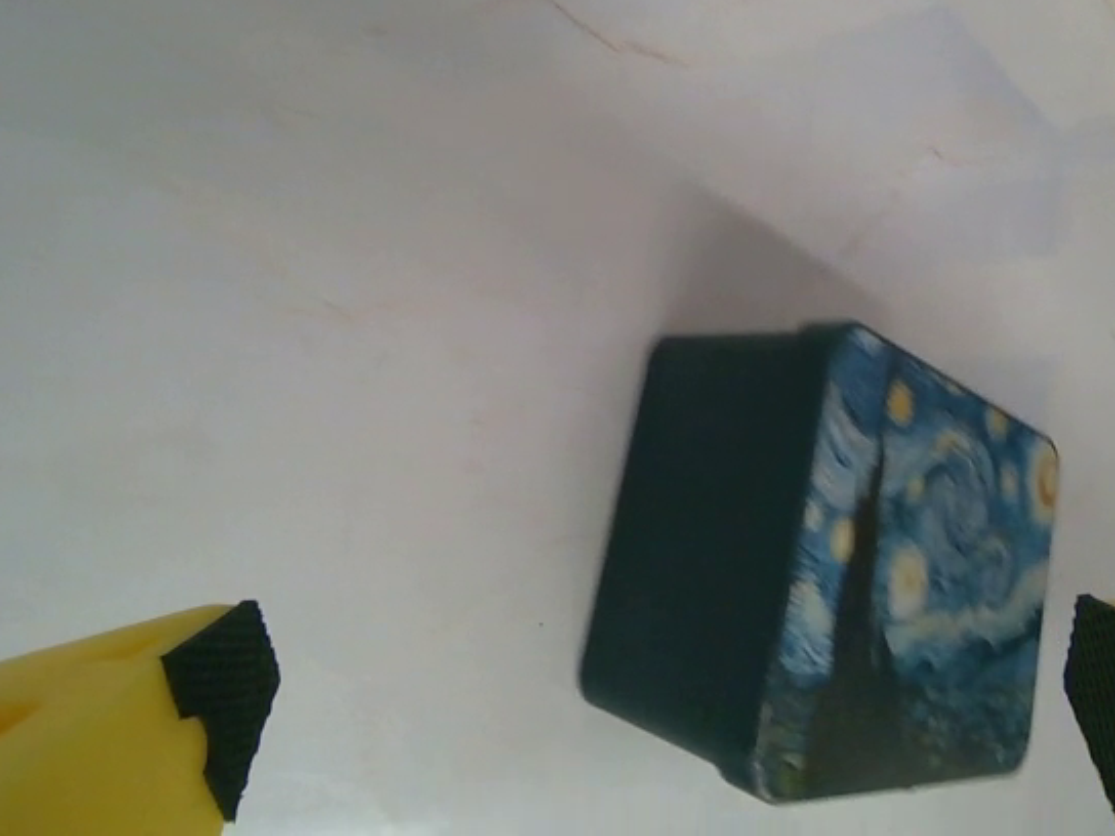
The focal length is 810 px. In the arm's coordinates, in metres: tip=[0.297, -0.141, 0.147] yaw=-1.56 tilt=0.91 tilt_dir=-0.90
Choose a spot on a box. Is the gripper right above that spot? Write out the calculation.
Box: pixel (814, 550)
Spot straight below the gripper: (259, 520)
Error right in the image ≈ 0.113 m
Error up in the image ≈ -0.013 m
Image right, in the arm's axes = (cos(yaw), sin(yaw)) = (cos(-1.56), sin(-1.56)) = (0.011, -1.000)
Image up, in the arm's axes = (-sin(yaw), cos(yaw)) = (1.000, 0.011)
Move = error right * image right + error up * image up = 0.113 * (0.011, -1.000) + (-0.013) * (1.000, 0.011) = (-0.012, -0.113) m
Target = tip + move = (0.297, -0.141) + (-0.012, -0.113) = (0.285, -0.254) m
Length of the move = sqrt((-0.012)^2 + (-0.113)^2) = 0.114 m
Lined up (within 0.02 m)? 0.114 >= 0.02, so no
